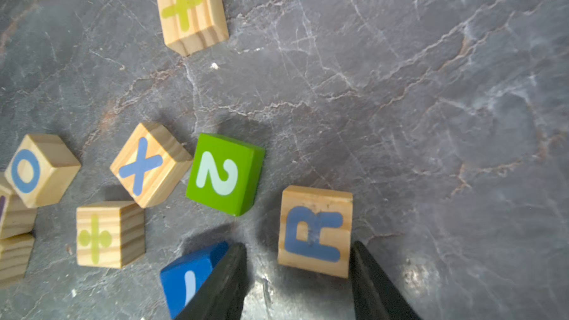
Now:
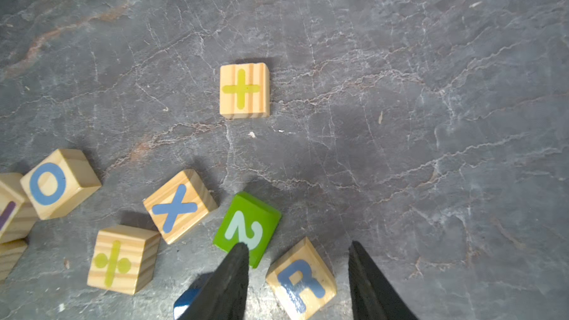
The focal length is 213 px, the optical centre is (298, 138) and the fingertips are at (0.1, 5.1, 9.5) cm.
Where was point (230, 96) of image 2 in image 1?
[171, 20]
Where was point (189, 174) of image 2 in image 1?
[150, 126]
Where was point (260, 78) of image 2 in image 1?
out of view
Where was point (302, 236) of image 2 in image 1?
[295, 171]
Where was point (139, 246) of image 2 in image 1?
[115, 216]
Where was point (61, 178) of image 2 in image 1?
[35, 163]
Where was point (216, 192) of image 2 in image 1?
[189, 144]
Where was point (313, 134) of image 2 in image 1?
[286, 42]
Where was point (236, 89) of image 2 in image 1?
[176, 8]
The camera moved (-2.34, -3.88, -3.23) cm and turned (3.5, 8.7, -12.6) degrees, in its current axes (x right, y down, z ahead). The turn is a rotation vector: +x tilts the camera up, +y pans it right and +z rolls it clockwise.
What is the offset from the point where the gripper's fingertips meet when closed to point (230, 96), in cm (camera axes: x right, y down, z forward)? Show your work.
Same point in image 1: (171, 20)
Lens distortion: small
Corrected for the turn = (171, 20) rotated by (-3.5, -8.7, 12.6) degrees = (159, -4)
Shift in y = -4 - 96 = -100 px
Pixels from centre = -4 - 138 = -142 px
Depth = (focal length · move down - pixels from centre · move ahead) / shift = (213 · (-3.88) - (-142) · (-3.23)) / (-100) = (-826.44 - 458.66) / (-100) = -1285.1 / (-100) = 12.9 cm
Right of the camera = (x - centre x) · depth / focal length = (230 - 298) · 12.9 / 213 = -4.1 cm
Down from the camera = (y - centre y) · depth / focal length = (96 - 138) · 12.9 / 213 = -2.5 cm
From the fingertips = (right, down, depth) - fingertips = (-4.1, -2.5, 12.9) - (0.1, 5.1, 9.5) = (-4.2, -7.6, 3.4) cm
If I closed now, would that point be between the fingertips? no
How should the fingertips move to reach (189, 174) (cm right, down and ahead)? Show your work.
Same point in image 1: (150, 126)
Lens distortion: small
Corrected for the turn = (150, 126) rotated by (-3.5, -8.7, 12.6) degrees = (103, 99)
Shift in x = 103 - 189 = -86 px
Pixels from centre = 103 - 298 = -195 px
Depth = (focal length · move right - pixels from centre · move ahead) / shift = (213 · (-2.34) - (-195) · (-3.23)) / (-86) = (-498.42 - 629.85) / (-86) = -1128.27 / (-86) = 13.1 cm
Right of the camera = (x - centre x) · depth / focal length = (189 - 298) · 13.1 / 213 = -6.7 cm
Down from the camera = (y - centre y) · depth / focal length = (174 - 138) · 13.1 / 213 = 2.2 cm
From the fingertips = (right, down, depth) - fingertips = (-6.7, 2.2, 13.1) - (0.1, 5.1, 9.5) = (-6.8, -2.9, 3.6) cm
If I closed now, would that point be between the fingertips? no
